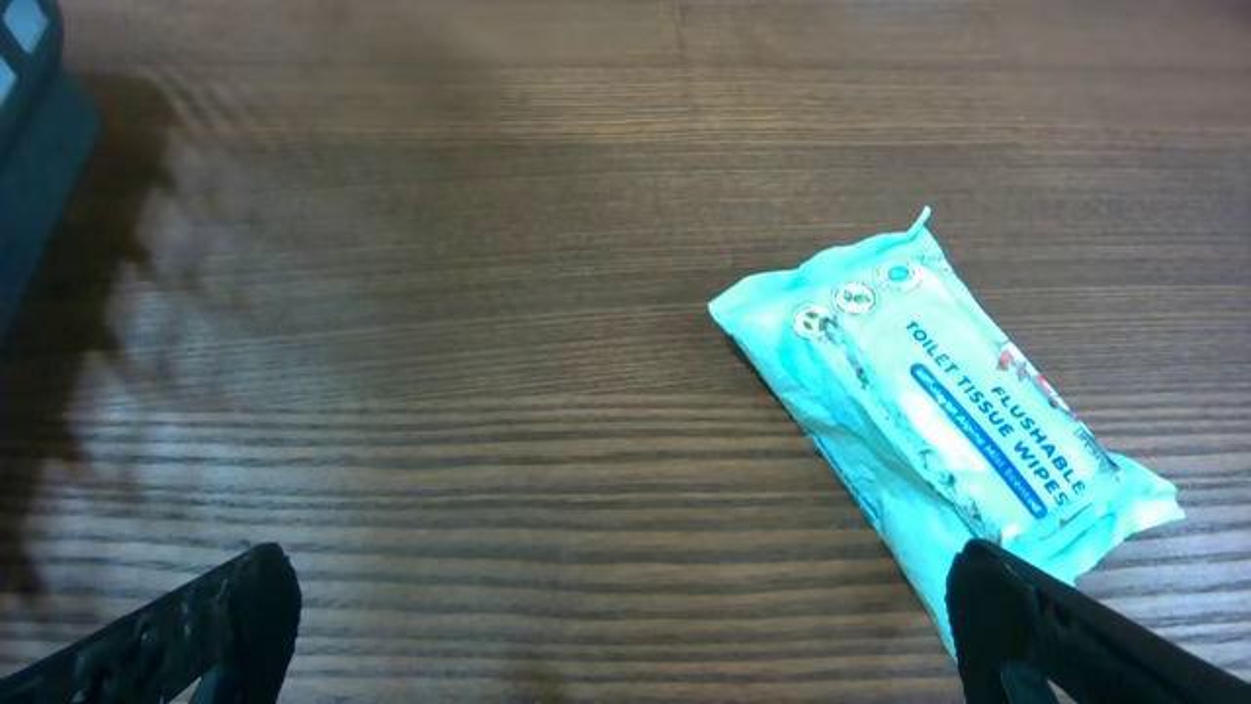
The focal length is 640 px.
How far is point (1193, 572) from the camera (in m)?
0.199
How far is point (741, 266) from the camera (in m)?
0.246
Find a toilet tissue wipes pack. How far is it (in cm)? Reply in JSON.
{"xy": [939, 409], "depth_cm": 17.9}
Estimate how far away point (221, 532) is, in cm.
18.6
